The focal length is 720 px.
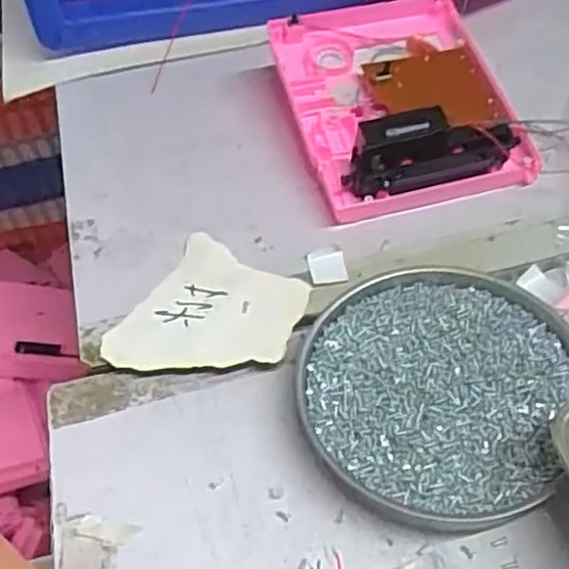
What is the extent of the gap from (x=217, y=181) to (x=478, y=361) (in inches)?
8.11

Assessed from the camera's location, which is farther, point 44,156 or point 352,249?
point 44,156

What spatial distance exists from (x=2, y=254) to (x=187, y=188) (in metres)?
0.94

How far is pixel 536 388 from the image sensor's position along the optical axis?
342 mm

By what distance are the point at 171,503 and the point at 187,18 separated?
0.39 metres

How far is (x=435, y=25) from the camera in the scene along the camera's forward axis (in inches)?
20.31

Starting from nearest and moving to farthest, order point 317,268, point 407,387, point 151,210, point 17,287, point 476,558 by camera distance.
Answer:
point 476,558, point 407,387, point 317,268, point 151,210, point 17,287

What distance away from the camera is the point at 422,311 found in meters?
0.38

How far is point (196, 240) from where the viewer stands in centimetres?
42.9

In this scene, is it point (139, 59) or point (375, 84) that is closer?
point (375, 84)

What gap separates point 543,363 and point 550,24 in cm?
33.1

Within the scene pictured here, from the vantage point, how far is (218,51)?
1.835 feet

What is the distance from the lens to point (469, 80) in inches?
18.71

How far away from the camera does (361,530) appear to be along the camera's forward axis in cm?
31.8

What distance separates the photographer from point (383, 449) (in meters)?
0.33

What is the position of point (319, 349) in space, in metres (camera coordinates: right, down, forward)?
(0.017, 0.033, 0.359)

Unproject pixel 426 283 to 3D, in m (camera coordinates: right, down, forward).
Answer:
(0.076, -0.001, 0.383)

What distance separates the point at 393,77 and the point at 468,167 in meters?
0.09

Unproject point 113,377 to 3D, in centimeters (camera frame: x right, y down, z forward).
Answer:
(-9.0, 4.9, 37.7)

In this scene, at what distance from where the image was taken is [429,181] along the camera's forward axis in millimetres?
423

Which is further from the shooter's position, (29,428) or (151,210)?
(29,428)

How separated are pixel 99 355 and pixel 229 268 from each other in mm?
88

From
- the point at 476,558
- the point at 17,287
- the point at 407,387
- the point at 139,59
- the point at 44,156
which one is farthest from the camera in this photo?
the point at 44,156
